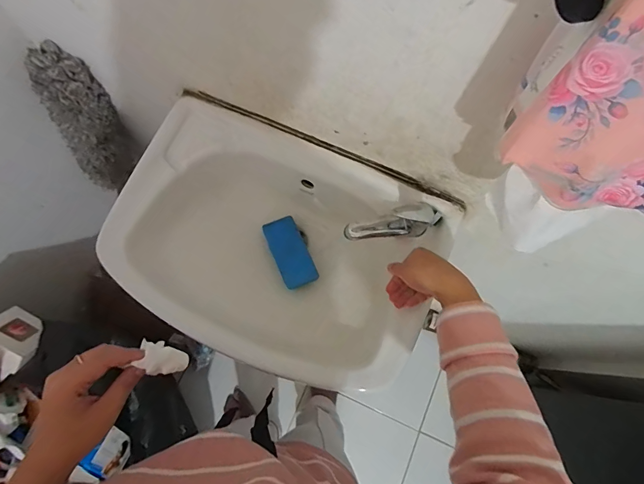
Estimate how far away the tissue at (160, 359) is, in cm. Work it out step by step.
Edge pixels: (140, 345), (186, 367)
Physical span ≈ 5.1 cm
Span in pixels = √((186 - 140)² + (367 - 345)²) = 51 px
Focal length ≈ 370 px
Depth = focal length × physical span / span in pixels = 370 × 5.1 / 51 = 37.0 cm
